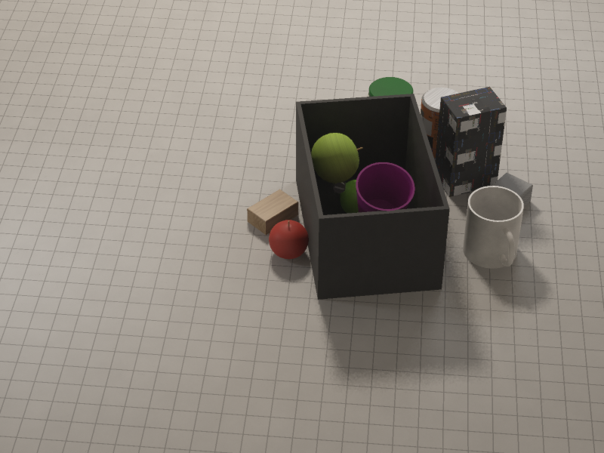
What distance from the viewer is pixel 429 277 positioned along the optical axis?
2.137 metres

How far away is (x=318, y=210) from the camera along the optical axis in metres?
2.043

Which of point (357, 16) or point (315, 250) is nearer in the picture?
point (315, 250)

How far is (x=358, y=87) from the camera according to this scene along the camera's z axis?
2575 mm

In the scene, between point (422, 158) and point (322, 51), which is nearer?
point (422, 158)

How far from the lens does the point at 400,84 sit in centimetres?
237.3

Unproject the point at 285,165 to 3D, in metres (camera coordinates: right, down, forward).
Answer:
(-0.029, -0.108, 2.394)

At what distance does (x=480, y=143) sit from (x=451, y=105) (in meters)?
0.084

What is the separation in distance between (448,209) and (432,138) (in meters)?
0.357

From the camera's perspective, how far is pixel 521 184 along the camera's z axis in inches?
90.45

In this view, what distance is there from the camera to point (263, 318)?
210.9cm

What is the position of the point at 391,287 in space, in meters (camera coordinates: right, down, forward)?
(0.142, 0.097, 2.142)

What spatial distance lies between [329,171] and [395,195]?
5.16 inches

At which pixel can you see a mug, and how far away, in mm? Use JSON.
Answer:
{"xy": [491, 235], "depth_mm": 2149}

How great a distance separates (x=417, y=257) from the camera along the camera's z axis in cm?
210.6

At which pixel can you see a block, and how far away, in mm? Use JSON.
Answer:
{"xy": [272, 211], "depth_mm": 2254}

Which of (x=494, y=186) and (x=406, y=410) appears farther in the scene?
(x=494, y=186)

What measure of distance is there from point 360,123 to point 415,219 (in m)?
0.297

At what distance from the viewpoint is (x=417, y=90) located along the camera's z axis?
8.419 feet
